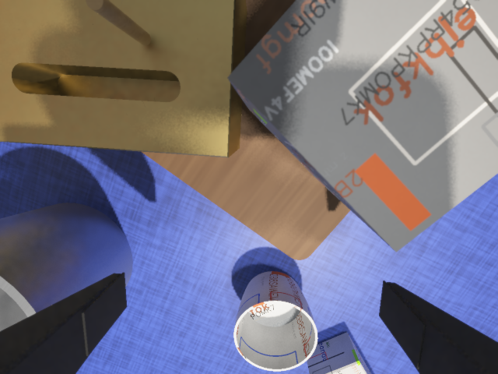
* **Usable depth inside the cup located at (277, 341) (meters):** 0.029
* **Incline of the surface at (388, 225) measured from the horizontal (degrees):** 0
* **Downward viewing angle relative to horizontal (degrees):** 77
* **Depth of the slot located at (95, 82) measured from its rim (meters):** 0.022
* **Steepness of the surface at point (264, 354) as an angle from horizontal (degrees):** 87
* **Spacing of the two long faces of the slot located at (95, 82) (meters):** 0.011
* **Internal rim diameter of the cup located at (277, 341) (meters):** 0.044
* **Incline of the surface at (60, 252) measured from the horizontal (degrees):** 86
